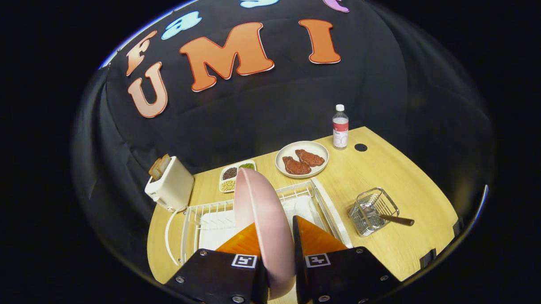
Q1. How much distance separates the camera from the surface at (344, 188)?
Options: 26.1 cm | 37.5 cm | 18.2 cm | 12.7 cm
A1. 37.5 cm

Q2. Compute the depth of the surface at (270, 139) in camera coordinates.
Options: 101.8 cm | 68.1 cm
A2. 68.1 cm

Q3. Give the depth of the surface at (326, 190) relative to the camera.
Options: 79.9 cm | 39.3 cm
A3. 39.3 cm

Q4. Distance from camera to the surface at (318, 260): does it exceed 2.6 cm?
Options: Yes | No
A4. Yes

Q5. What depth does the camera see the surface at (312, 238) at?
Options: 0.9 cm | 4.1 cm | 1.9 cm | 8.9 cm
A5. 8.9 cm

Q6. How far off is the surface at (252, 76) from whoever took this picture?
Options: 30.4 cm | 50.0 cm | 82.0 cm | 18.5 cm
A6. 50.0 cm

